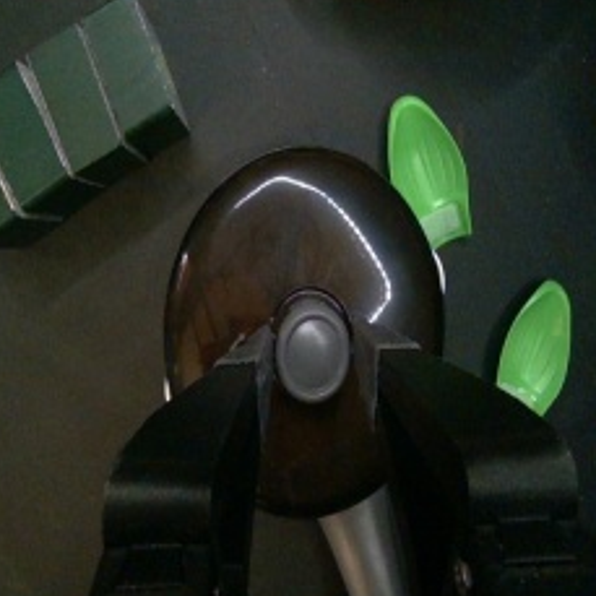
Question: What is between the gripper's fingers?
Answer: The lid's round knob.

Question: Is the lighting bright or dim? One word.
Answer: Dim

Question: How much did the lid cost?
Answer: Can't tell from the photo.

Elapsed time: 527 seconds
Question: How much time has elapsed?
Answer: 527 seconds.

Question: Give me the depth of the point at (63,430). Give it in cm.
Answer: 22 cm from the camera.

